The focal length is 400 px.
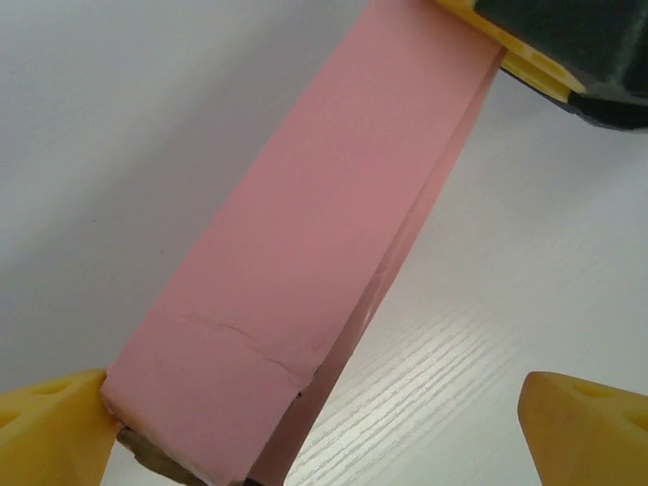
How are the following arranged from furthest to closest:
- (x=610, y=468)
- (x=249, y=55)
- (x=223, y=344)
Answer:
(x=249, y=55), (x=223, y=344), (x=610, y=468)

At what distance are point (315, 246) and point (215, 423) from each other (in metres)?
0.045

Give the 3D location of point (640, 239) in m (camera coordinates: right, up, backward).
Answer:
(0.194, 0.002, -0.238)

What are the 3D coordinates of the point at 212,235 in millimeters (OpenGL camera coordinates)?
(-26, 2, -95)

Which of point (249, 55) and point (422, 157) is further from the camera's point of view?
point (249, 55)

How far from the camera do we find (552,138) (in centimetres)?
23.8

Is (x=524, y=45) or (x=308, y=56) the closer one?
(x=524, y=45)

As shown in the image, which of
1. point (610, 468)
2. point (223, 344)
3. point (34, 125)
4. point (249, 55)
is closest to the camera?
point (610, 468)

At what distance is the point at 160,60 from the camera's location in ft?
0.636

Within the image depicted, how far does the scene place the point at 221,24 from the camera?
20.5cm

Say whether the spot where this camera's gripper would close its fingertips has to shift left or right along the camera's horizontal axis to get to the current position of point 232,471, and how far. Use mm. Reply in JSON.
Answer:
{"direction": "left", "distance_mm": 20}

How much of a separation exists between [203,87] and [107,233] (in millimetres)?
84

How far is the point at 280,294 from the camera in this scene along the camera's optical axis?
93 mm

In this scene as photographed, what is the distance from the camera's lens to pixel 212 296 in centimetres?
9.2

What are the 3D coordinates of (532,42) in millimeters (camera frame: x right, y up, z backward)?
(50, 47, -92)

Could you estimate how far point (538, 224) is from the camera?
22.5 cm

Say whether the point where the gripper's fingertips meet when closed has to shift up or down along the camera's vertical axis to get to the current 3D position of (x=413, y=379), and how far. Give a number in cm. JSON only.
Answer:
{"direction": "down", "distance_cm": 3.2}

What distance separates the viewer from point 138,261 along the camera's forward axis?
0.178m

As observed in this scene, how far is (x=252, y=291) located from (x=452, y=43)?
87 millimetres

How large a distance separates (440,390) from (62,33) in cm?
24.9

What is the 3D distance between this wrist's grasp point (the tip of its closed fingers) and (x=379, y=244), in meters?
0.037

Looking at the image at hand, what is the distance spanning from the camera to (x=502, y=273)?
21.4cm

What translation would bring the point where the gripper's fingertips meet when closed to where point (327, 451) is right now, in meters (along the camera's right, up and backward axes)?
(0.001, -0.059, -0.085)

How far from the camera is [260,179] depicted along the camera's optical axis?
0.326 ft

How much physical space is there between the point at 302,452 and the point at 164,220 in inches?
4.81
